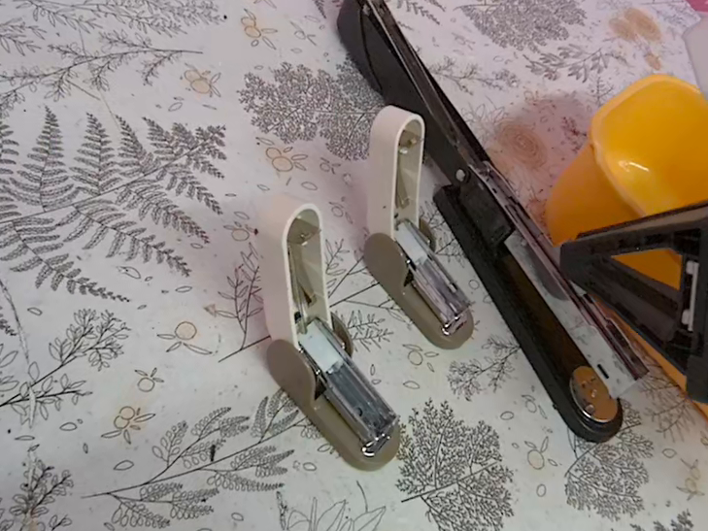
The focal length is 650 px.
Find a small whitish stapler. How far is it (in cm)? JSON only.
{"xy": [329, 387], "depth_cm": 26.6}
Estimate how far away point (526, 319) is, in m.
0.34
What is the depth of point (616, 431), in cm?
33.0
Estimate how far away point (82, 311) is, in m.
0.26
